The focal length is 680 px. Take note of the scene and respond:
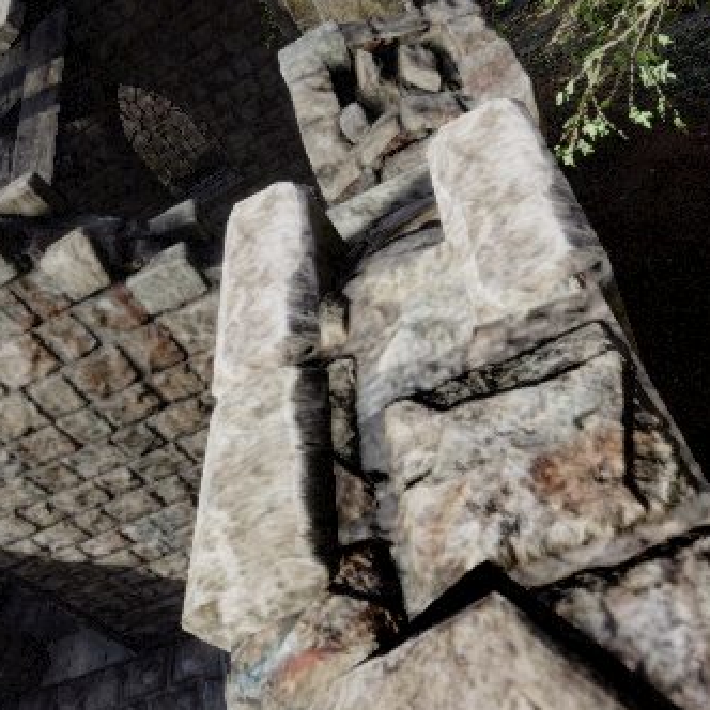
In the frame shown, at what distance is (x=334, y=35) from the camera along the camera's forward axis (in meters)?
4.57

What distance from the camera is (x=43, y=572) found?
7.63 meters

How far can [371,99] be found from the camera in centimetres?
445

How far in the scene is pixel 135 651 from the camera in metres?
9.29

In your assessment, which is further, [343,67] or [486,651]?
[343,67]

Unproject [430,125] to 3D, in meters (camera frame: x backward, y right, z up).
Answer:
(-3.99, 0.41, 1.30)

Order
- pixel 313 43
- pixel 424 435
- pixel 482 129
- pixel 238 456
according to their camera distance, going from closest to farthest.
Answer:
pixel 424 435 < pixel 238 456 < pixel 482 129 < pixel 313 43

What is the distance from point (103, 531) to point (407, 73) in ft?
18.0

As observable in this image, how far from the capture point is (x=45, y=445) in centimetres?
600

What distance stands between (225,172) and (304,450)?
1501 cm

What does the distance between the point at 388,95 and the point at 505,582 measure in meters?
3.99

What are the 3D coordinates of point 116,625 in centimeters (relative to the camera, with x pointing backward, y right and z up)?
(-875, -319, -360)

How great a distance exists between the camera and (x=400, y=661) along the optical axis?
86 cm

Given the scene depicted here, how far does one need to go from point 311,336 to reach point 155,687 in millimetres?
9312

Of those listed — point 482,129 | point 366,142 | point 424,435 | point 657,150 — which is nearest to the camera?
point 424,435

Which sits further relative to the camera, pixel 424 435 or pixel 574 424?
pixel 424 435

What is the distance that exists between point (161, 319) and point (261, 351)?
13.4ft

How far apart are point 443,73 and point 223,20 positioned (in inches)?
386

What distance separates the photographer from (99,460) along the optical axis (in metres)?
6.28

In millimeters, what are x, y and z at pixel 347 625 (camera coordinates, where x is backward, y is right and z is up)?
(-946, -14, -378)

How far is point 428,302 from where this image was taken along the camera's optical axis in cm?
129

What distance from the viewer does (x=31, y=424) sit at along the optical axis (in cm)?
576

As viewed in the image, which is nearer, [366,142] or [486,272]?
[486,272]
